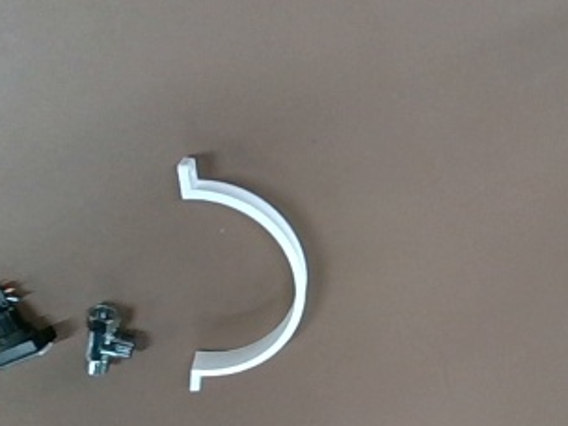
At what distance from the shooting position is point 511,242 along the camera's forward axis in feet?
1.780

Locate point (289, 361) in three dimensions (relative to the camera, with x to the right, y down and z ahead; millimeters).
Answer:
(5, 125, 599)

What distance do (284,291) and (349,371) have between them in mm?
91

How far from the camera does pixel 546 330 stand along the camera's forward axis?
22.31 inches

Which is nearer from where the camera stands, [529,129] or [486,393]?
[529,129]

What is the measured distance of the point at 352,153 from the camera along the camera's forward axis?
530 mm

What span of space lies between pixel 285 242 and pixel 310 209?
31 mm

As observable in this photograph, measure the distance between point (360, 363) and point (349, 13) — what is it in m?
0.279

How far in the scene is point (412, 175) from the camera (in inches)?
20.92

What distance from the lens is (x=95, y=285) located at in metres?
0.590

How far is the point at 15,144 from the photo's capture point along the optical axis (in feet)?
1.814

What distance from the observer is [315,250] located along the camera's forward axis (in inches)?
22.08

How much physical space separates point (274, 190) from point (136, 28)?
5.82 inches

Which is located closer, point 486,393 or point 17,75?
point 17,75

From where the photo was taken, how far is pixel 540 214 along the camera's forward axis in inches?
20.95

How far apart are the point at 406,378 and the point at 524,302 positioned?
0.117 meters

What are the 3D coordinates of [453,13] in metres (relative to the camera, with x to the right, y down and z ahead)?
(0.115, -0.134, 0.489)

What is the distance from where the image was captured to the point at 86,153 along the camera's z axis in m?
0.551

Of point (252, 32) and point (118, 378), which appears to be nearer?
point (252, 32)

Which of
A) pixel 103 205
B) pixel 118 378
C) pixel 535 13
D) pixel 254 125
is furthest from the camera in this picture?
pixel 118 378

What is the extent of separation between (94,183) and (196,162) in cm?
8.1

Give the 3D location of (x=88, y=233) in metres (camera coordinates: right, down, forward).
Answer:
(-0.151, 0.017, 0.574)

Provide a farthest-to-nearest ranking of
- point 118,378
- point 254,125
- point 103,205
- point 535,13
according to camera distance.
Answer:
point 118,378 > point 103,205 > point 254,125 > point 535,13
